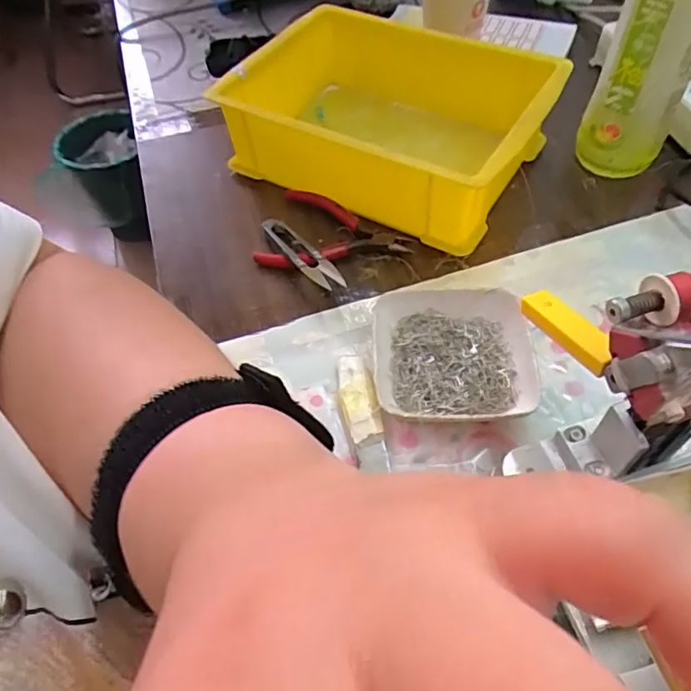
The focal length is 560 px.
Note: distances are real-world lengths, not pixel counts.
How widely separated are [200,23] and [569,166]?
495 millimetres

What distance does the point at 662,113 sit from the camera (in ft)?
1.355

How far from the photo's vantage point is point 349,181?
17.05 inches

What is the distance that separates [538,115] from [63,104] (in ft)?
6.314

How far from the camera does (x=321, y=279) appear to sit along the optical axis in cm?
38.8

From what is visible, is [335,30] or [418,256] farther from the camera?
[335,30]

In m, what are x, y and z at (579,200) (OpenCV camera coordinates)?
(0.192, -0.119, 0.454)

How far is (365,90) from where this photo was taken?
0.568 m

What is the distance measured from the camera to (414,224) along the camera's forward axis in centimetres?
43.4

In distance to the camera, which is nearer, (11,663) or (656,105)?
(11,663)

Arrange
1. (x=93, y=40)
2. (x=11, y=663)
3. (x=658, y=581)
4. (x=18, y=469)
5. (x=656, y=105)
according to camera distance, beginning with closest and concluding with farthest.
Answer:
1. (x=658, y=581)
2. (x=11, y=663)
3. (x=18, y=469)
4. (x=656, y=105)
5. (x=93, y=40)

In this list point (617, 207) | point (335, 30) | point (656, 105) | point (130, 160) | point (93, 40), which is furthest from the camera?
point (93, 40)

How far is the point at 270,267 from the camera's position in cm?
42.4

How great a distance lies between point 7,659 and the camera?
0.155 metres

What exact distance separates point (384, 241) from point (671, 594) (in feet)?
1.236

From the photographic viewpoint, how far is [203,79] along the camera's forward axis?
609mm

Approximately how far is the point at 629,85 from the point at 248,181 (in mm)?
312

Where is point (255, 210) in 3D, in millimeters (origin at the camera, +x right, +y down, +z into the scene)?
(-76, -114, 469)

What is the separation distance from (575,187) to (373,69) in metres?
0.225

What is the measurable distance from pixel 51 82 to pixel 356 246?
6.241 feet

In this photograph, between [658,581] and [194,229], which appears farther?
[194,229]

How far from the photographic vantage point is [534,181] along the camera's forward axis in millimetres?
474

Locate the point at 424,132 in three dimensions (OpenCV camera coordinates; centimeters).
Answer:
(7.9, -21.3, 55.5)
